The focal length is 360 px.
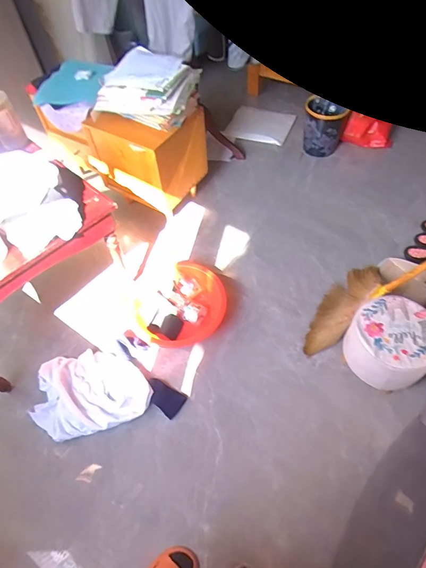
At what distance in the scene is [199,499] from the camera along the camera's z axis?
1.100 meters

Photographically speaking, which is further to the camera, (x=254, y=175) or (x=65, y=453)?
(x=254, y=175)

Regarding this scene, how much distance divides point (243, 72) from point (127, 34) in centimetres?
74.4

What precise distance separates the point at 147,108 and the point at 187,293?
28.78 inches

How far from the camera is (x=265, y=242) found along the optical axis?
5.503ft

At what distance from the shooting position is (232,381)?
1.316 meters

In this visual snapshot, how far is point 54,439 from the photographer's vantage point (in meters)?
1.188

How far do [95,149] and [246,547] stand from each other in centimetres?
157.4

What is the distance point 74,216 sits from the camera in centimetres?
109.1

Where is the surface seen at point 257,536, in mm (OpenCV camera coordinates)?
(128, 728, 1046)

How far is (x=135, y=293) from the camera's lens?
1.450 m

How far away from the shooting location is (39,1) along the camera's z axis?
197.4 cm

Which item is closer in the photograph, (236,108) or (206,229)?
(206,229)

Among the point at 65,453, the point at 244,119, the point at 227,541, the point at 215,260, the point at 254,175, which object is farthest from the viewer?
the point at 244,119

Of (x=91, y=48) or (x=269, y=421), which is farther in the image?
(x=91, y=48)

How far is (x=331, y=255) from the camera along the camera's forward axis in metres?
1.609

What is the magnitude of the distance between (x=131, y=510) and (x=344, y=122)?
6.404 ft

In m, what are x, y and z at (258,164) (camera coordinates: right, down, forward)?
(0.251, -0.651, 1.978)

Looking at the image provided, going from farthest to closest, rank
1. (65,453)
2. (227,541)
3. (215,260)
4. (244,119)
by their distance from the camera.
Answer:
(244,119) → (215,260) → (65,453) → (227,541)

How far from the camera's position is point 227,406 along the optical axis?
1256mm

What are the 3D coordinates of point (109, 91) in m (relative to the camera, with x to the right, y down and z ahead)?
(-0.398, -0.743, 1.395)

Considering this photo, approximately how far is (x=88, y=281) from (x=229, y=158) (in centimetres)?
101.9

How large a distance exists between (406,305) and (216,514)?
0.879 m
